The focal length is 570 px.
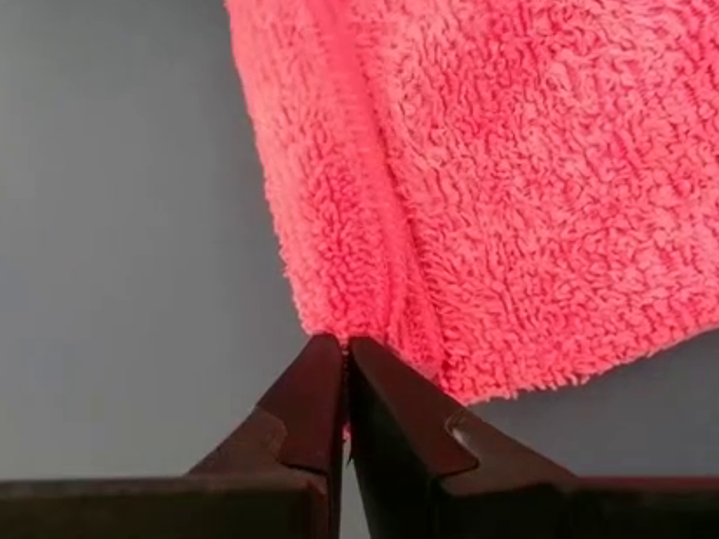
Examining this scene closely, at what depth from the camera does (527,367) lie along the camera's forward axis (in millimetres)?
123

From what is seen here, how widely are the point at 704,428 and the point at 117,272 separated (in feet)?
0.524

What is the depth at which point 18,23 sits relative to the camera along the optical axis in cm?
20.9

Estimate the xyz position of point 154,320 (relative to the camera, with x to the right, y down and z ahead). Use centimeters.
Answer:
(-6.4, 1.6, 17.0)

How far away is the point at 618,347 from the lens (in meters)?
0.118

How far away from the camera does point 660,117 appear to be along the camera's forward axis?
11.6cm

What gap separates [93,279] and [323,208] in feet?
0.329

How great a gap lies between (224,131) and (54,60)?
90mm

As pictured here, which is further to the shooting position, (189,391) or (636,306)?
(189,391)

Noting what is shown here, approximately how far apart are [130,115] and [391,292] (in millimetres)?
114

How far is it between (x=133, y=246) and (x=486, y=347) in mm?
114

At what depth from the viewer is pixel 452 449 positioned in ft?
0.215

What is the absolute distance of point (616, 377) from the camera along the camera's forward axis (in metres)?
0.119

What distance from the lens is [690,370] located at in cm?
11.4

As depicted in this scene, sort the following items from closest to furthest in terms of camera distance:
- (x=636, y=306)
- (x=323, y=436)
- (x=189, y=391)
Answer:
(x=323, y=436) → (x=636, y=306) → (x=189, y=391)

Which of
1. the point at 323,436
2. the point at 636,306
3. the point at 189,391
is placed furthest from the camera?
the point at 189,391

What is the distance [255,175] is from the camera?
6.21 inches

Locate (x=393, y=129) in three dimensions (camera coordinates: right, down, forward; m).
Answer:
(0.007, -0.032, 0.131)

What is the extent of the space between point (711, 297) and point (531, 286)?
0.102 ft

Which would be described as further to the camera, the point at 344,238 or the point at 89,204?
the point at 89,204

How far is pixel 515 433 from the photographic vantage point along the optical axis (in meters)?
0.126

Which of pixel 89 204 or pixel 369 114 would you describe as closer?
pixel 369 114

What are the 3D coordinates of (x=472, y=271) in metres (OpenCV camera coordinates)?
(0.024, 0.000, 0.126)
